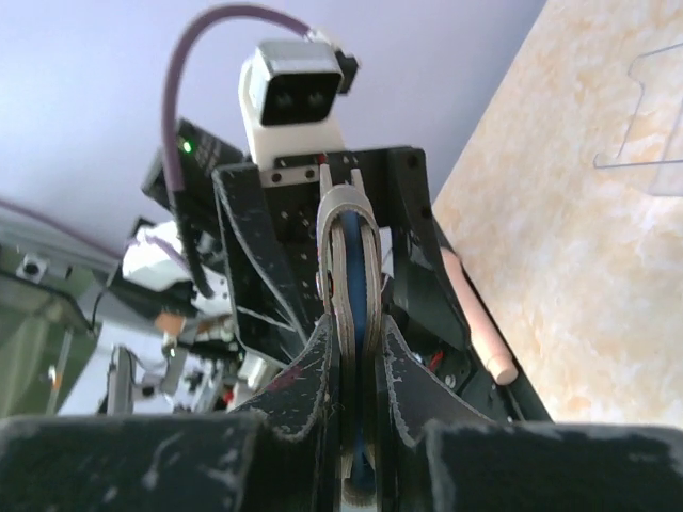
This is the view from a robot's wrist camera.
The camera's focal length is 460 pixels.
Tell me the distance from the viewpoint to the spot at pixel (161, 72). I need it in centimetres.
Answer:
71.8 cm
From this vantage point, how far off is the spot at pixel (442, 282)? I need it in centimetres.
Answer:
24.5 cm
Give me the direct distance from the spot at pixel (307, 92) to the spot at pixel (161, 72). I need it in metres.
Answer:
0.567 m
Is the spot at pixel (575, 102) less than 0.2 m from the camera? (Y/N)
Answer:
N
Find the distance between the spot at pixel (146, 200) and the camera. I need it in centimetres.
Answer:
81.4 cm
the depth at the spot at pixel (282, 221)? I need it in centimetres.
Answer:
27.0 cm
